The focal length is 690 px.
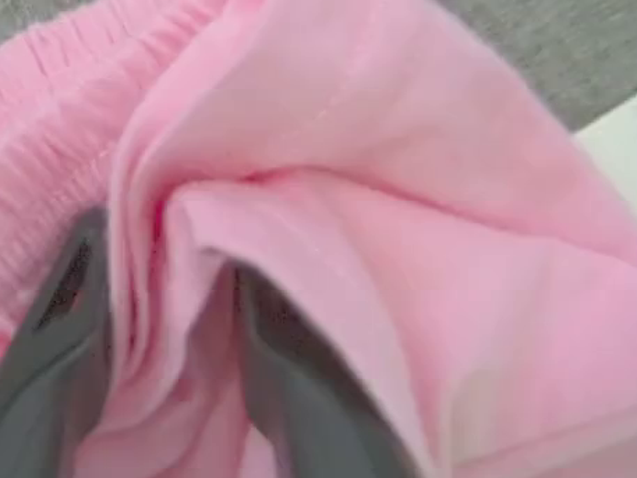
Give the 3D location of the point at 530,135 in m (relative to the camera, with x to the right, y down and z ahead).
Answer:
(0.031, -0.015, 0.108)

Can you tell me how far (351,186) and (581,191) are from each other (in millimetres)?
36

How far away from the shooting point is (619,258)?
0.116 meters

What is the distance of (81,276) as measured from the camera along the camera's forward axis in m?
0.088

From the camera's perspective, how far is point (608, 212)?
115mm

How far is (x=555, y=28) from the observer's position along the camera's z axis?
127mm

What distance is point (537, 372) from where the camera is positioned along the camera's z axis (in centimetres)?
10.9

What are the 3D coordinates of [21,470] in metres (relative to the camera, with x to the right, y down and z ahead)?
(-0.027, 0.021, 0.062)

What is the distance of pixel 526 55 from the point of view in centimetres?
12.6

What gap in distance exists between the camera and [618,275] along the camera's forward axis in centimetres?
11.4

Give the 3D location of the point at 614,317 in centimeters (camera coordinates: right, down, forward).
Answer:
(4.2, 1.1, 11.2)

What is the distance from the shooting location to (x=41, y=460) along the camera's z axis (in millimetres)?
63

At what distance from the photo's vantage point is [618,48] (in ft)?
0.419
